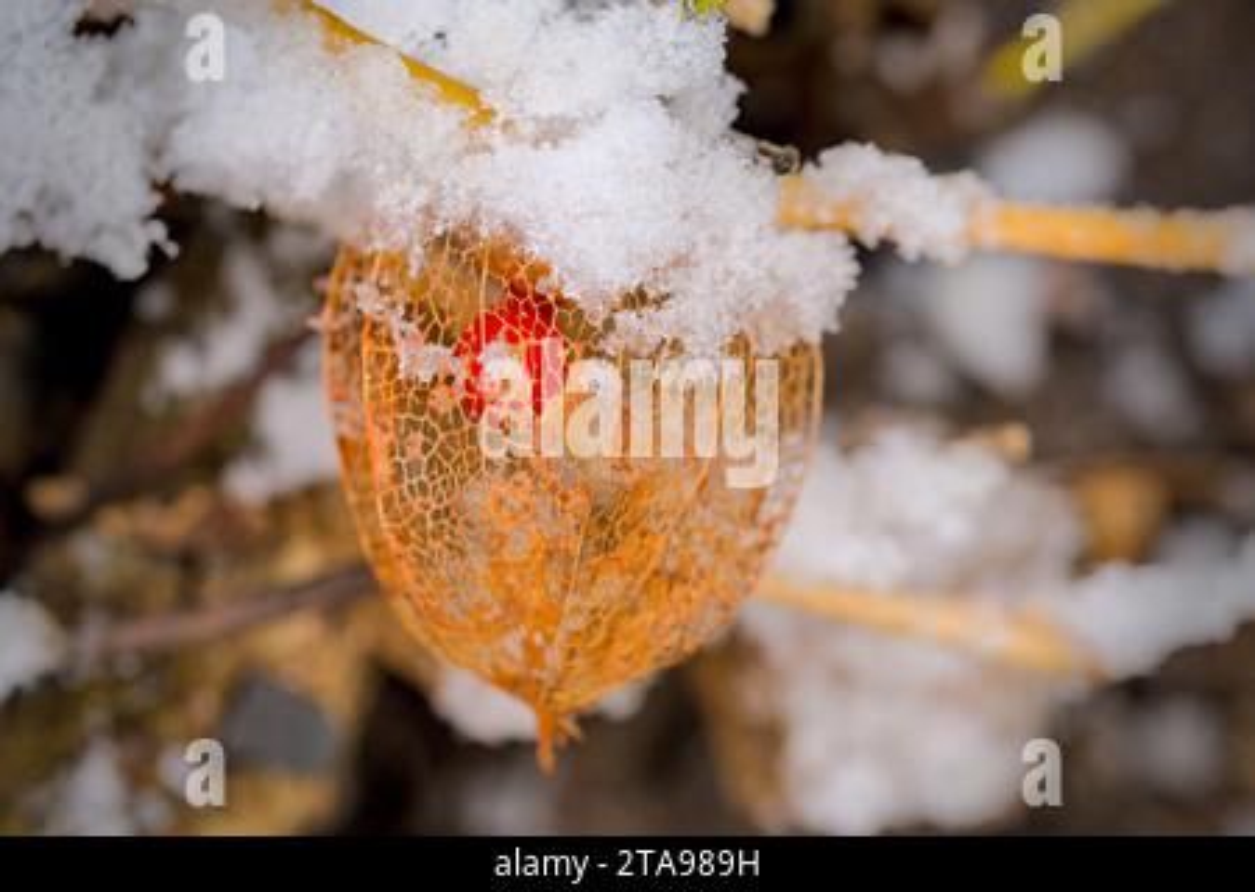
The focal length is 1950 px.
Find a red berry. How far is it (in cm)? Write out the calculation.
Location: (520, 344)
Edge pixels: (467, 413), (548, 296)
Size in pixels = √((548 - 467)² + (413 - 296)²) = 142 px
True size ≈ 1.1 cm
Depth = focal length × true size / size in pixels = 1950 × 1.1 / 142 = 15.1 cm
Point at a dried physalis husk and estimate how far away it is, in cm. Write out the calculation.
Location: (536, 508)
Edge pixels: (330, 308), (726, 620)
Size in pixels = √((726 - 330)² + (620 - 308)²) = 504 px
True size ≈ 4.1 cm
Depth = focal length × true size / size in pixels = 1950 × 4.1 / 504 = 15.9 cm
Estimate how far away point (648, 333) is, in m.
0.153
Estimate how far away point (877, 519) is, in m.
0.231
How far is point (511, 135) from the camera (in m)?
0.155
